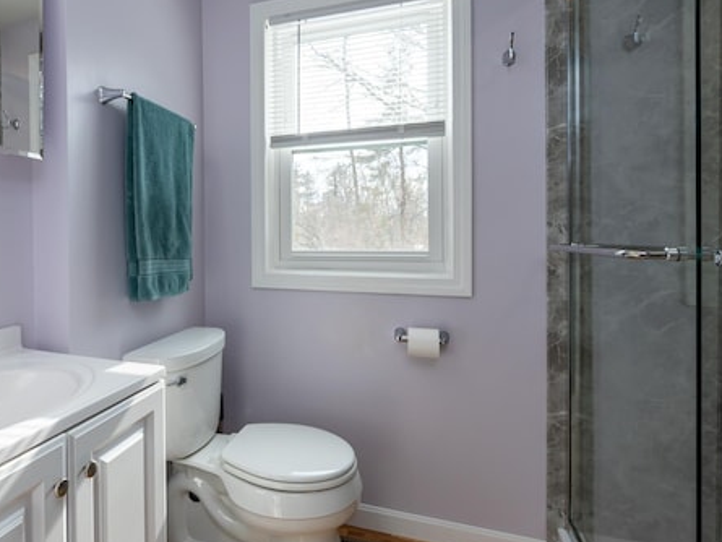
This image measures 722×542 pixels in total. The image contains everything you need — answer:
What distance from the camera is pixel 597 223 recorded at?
151cm

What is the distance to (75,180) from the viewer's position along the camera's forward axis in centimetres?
122

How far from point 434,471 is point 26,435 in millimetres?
1435

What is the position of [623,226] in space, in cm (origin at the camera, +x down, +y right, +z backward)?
(-13, 72, -140)

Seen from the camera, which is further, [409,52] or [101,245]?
[409,52]

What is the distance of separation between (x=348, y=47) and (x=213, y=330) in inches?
48.9

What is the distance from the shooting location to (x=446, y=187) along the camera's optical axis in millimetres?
1769

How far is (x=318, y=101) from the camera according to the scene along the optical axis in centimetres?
184

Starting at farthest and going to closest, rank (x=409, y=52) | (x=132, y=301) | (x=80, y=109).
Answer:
(x=409, y=52)
(x=132, y=301)
(x=80, y=109)

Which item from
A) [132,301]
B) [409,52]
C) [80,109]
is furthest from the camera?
[409,52]

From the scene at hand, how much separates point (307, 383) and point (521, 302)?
34.1 inches

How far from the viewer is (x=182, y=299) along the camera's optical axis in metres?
1.76

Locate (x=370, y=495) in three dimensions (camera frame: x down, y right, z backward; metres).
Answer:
(0.87, 0.02, -1.84)

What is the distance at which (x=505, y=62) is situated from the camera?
5.40 feet

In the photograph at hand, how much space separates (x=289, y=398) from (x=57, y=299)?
3.21 feet

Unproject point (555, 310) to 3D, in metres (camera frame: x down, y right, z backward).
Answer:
(0.13, 0.65, -1.69)

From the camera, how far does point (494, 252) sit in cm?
171

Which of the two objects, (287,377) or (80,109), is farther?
(287,377)

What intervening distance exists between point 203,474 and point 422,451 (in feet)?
2.66

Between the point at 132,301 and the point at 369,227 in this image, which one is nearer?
the point at 132,301

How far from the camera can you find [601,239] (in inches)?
58.7

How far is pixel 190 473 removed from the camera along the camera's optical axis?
1485mm

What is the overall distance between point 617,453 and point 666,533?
9.0 inches
